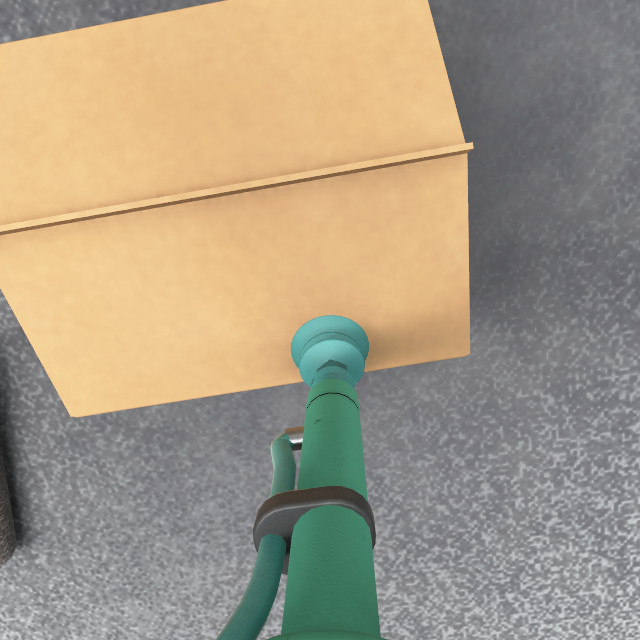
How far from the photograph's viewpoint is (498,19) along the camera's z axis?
10.41 inches

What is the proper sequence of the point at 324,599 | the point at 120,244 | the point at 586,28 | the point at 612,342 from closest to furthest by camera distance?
the point at 324,599 → the point at 120,244 → the point at 586,28 → the point at 612,342

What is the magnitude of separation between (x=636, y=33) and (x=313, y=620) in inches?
12.31

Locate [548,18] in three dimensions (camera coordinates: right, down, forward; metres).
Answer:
(0.117, -0.154, 0.264)

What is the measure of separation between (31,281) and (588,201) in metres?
0.283

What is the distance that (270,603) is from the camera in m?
0.102

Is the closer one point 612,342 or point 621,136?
point 621,136

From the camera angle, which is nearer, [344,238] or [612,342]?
[344,238]

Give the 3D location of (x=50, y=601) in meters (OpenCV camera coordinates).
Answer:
(-0.203, 0.212, 0.389)

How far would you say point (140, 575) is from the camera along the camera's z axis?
1.246 feet

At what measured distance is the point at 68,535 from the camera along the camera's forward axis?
37.0 centimetres

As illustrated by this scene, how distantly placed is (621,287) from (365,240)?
0.198 metres

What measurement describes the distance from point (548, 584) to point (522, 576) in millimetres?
21

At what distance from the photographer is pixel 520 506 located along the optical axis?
0.355m

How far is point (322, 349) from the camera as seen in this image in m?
0.199

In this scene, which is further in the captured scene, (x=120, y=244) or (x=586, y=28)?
(x=586, y=28)

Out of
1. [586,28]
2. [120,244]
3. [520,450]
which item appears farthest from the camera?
[520,450]

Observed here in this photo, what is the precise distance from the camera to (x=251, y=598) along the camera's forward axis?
100mm

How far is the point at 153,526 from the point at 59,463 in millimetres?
78

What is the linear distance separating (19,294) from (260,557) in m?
0.147

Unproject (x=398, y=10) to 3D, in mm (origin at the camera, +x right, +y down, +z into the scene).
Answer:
(30, -118, 196)

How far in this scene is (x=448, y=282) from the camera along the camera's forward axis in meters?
0.203

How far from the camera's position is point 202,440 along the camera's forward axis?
344mm
